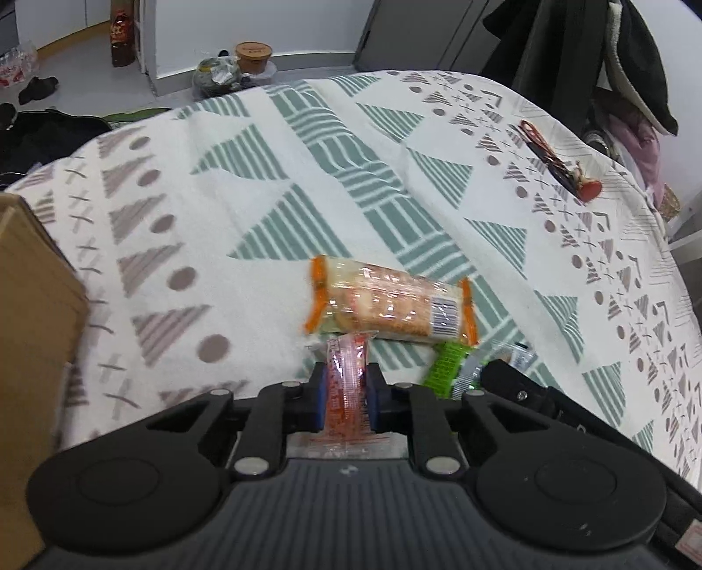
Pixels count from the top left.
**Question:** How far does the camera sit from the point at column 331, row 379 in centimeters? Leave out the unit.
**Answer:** 13.3

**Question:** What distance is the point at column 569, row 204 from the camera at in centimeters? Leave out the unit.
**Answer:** 32.5

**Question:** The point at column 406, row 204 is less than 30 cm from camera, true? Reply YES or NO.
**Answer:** YES

